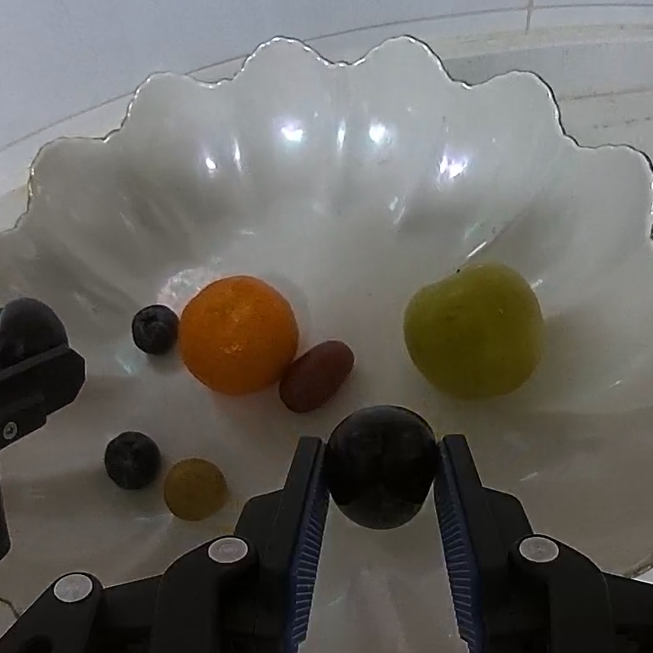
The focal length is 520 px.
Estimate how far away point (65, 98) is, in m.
0.22
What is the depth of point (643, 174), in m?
0.17
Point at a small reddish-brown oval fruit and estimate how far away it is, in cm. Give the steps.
Location: (315, 374)
Opposite edges: (283, 401), (352, 351)
Apparent size = sqrt((352 - 283)^2 + (401 - 351)^2) = 85 px
Real size ≈ 3.2 cm
Depth = focal length * real size / apparent size = 520 * 3.2 / 85 = 19.6 cm
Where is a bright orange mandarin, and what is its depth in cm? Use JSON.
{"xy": [237, 332], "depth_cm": 17.9}
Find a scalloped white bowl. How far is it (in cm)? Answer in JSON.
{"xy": [340, 135], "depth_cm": 23.9}
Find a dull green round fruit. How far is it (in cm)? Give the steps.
Location: (471, 328)
Opposite edges: (414, 365), (539, 305)
Apparent size = sqrt((539 - 414)^2 + (365 - 305)^2) = 139 px
Real size ≈ 4.8 cm
Depth = focal length * real size / apparent size = 520 * 4.8 / 139 = 18.0 cm
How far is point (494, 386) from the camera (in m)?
0.17
